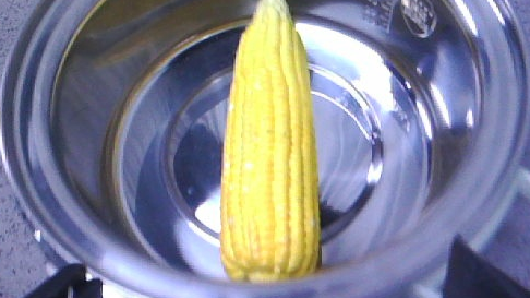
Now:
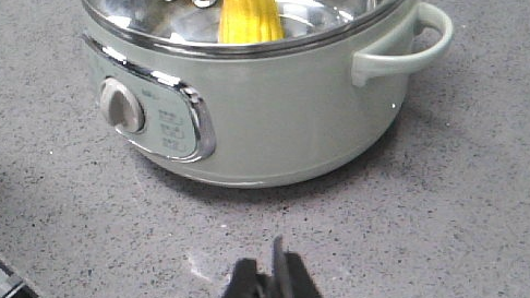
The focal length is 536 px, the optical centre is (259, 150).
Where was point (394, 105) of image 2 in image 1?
hidden
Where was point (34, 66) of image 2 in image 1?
out of view
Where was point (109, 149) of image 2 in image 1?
hidden
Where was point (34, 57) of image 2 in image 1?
out of view
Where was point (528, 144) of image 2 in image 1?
out of view
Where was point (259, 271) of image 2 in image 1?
on the gripper
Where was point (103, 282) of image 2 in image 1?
out of view
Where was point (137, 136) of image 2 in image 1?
out of view
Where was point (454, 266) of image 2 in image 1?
out of view
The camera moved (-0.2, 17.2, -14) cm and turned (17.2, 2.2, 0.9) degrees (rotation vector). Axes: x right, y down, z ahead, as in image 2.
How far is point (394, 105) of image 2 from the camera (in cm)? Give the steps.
Match in image 1: hidden, so can't triangulate
Depth by eye ≈ 38.9 cm
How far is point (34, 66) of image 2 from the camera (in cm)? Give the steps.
Match in image 1: out of view, so can't triangulate
Depth by eye ≈ 53.7 cm
